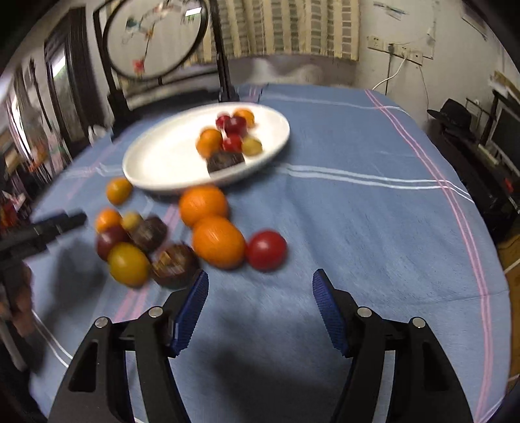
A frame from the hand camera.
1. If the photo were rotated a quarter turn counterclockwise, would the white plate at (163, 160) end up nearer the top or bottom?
bottom
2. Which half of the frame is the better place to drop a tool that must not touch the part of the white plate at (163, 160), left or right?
right
